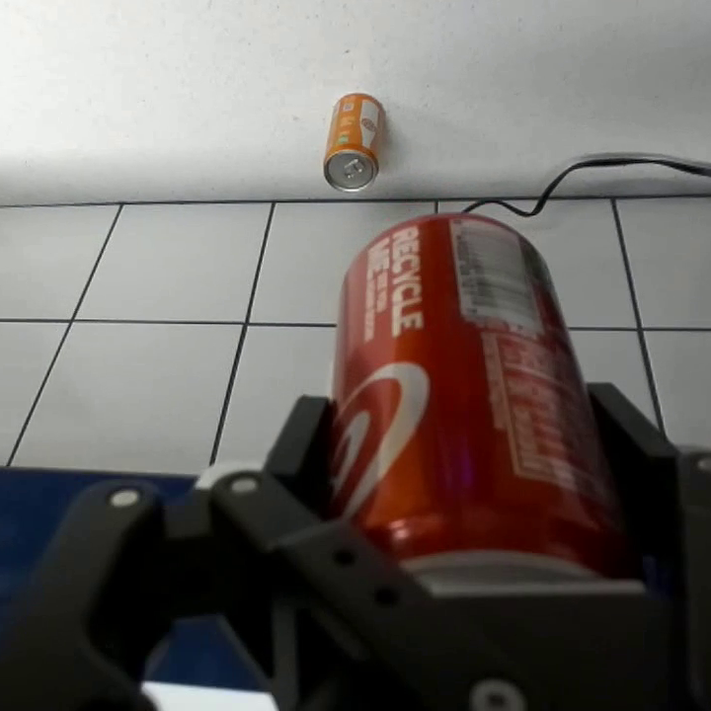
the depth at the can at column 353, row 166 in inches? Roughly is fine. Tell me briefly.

From the lens, the can at column 353, row 166 is about 29 inches away.

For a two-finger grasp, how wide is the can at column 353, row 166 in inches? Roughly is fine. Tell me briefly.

Measured across, the can at column 353, row 166 comes to 2 inches.

